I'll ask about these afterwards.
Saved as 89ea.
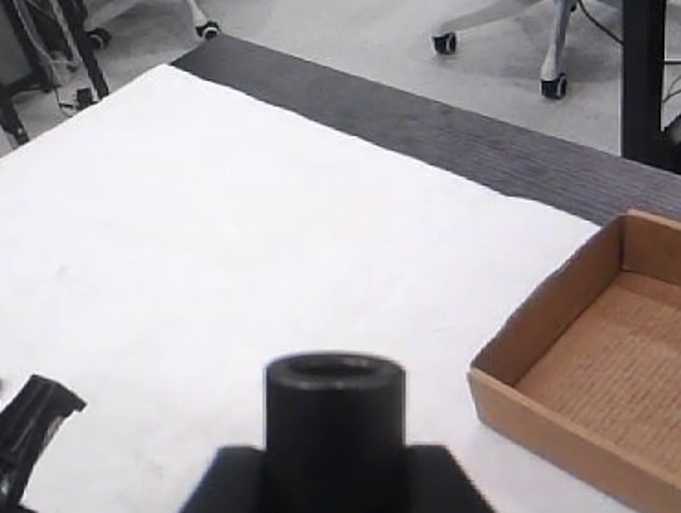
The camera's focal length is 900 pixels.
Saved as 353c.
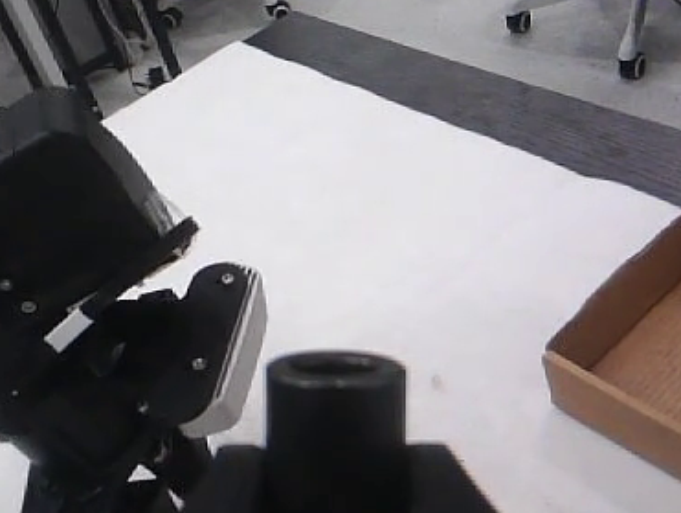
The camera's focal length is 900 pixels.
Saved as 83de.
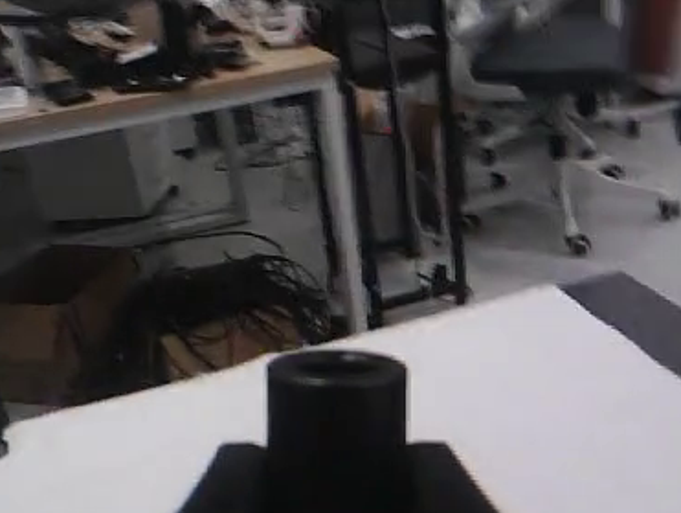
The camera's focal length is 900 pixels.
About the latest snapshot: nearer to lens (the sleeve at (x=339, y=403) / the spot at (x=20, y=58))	sleeve at (x=339, y=403)
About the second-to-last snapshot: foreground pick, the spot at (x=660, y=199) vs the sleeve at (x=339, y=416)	sleeve at (x=339, y=416)
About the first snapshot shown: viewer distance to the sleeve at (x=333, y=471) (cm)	10.4
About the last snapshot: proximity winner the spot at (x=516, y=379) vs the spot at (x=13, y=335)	spot at (x=516, y=379)
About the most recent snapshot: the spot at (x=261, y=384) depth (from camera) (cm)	75.8
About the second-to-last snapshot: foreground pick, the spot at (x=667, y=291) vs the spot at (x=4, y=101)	spot at (x=667, y=291)
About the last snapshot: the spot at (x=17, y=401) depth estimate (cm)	210.4
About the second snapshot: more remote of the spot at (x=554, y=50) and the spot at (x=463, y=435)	spot at (x=554, y=50)
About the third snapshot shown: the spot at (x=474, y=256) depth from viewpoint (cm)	262.3
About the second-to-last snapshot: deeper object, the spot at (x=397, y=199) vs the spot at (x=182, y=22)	spot at (x=182, y=22)
